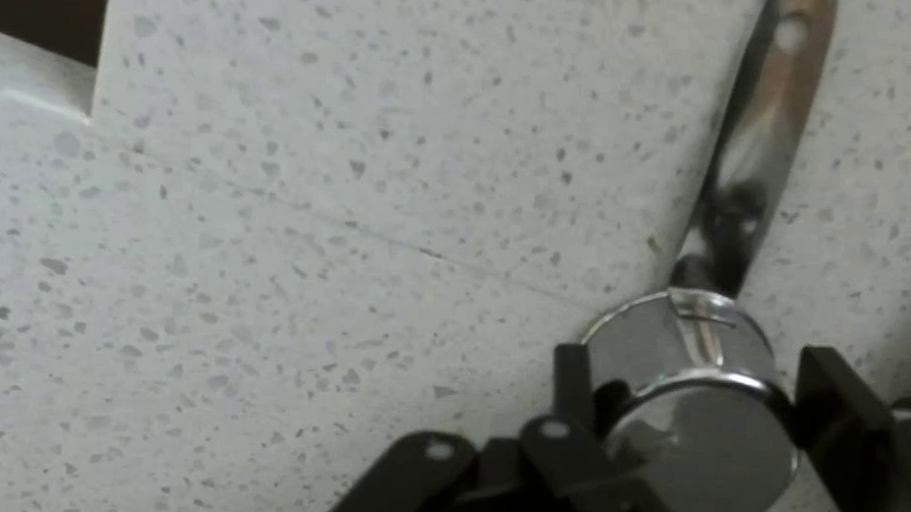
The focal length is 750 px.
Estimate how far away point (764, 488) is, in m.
0.163
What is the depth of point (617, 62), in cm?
15.9
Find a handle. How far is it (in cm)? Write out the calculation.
Location: (780, 72)
Edges: (720, 128), (794, 152)
Size in pixels = sqrt((794 - 720)^2 + (152 - 128)^2) = 78 px
Physical size: about 1.7 cm
Distance from the camera = focal length * physical size / size in pixels = 750 * 1.7 / 78 = 16.3 cm
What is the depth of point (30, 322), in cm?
17.5
